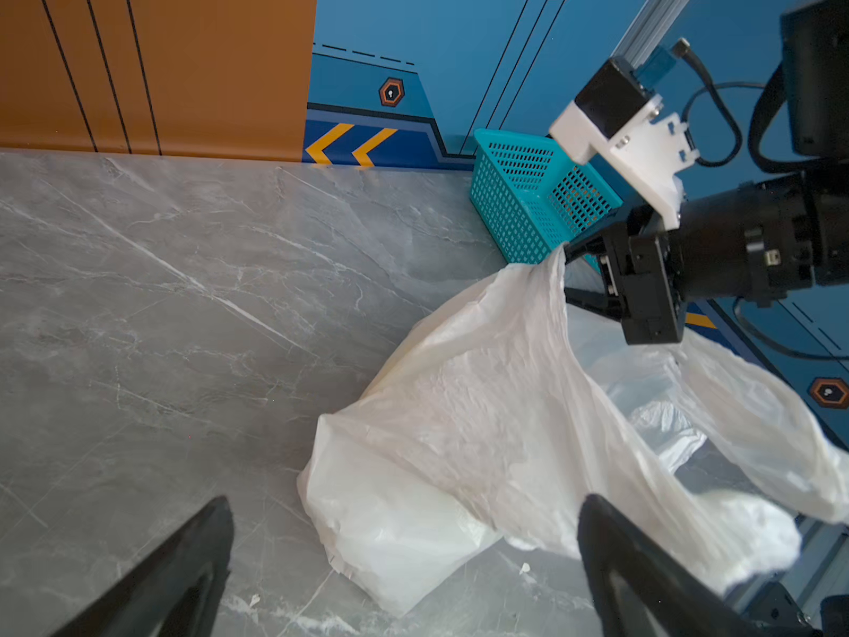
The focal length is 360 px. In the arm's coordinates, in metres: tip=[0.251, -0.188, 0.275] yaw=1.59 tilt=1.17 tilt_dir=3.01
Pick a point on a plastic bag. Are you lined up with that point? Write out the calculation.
Plastic bag: pixel (490, 381)
Spot straight below the gripper: (300, 585)
Error right in the image ≈ 0.068 m
Error up in the image ≈ 0.078 m
Image right, in the arm's axes = (cos(yaw), sin(yaw)) = (cos(1.59), sin(1.59)) = (-0.019, 1.000)
Image up, in the arm's axes = (-sin(yaw), cos(yaw)) = (-1.000, -0.019)
Move = error right * image right + error up * image up = 0.068 * (-0.019, 1.000) + 0.078 * (-1.000, -0.019) = (-0.079, 0.067) m
New position = tip + move = (0.251, -0.188) + (-0.079, 0.067) = (0.172, -0.121) m
Distance to move = sqrt((-0.079)^2 + 0.067^2) = 0.104 m
Lined up (within 0.02 m)? 0.104 >= 0.02, so no
